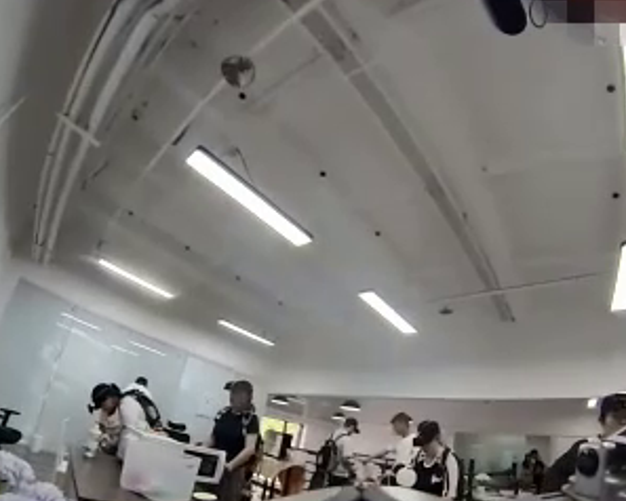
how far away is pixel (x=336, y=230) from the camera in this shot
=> 3795mm
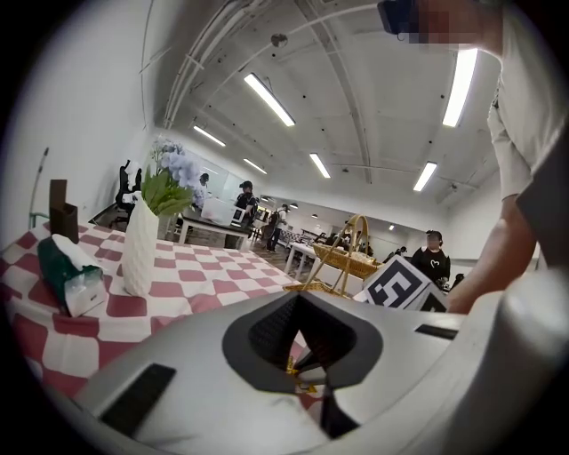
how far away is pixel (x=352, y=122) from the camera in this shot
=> 2334mm
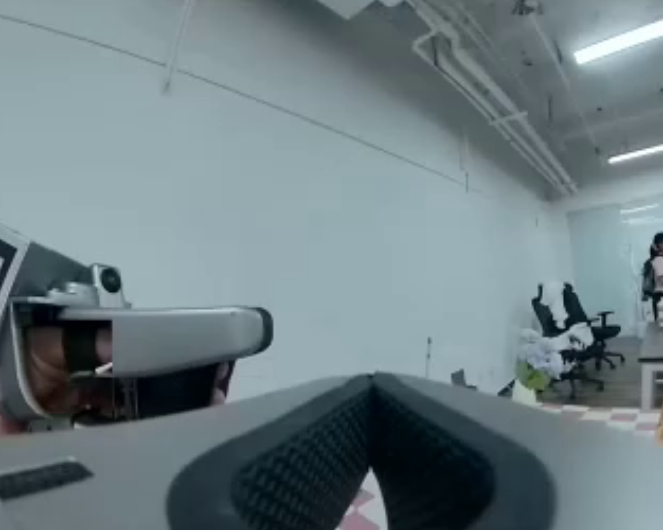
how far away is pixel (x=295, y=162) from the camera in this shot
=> 1527mm
